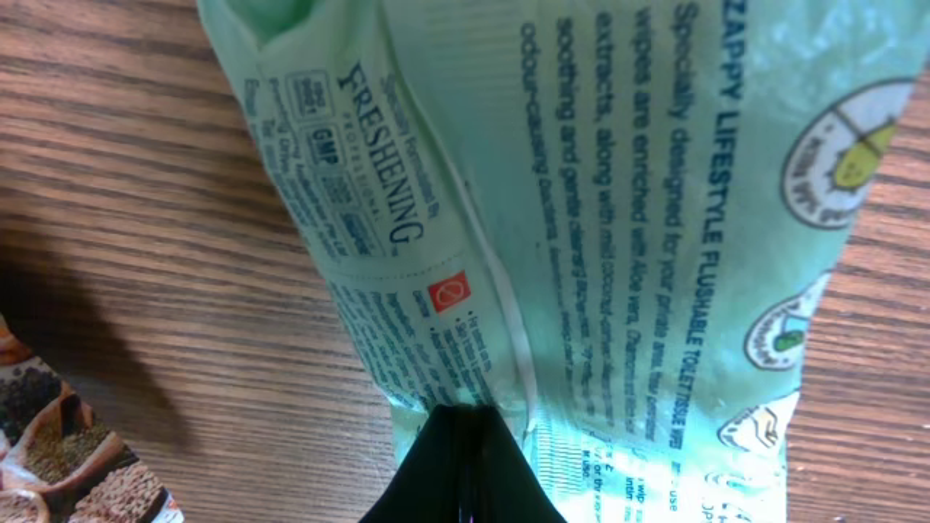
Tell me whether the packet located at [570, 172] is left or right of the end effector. right
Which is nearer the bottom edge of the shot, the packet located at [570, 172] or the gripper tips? the gripper tips
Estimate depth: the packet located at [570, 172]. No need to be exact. 3 inches
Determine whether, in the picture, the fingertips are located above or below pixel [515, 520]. above
